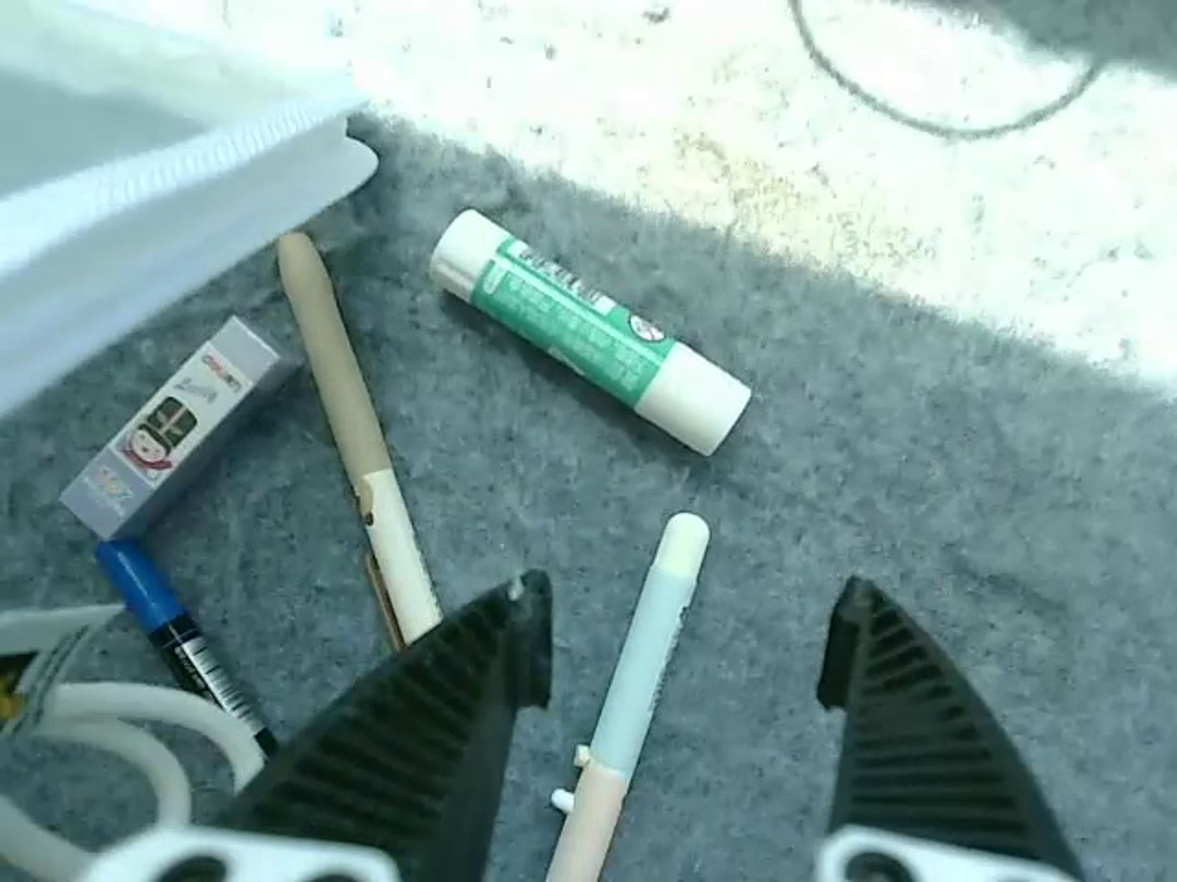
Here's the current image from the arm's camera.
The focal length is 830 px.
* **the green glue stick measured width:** 1.8 centimetres
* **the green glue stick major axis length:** 8.0 centimetres
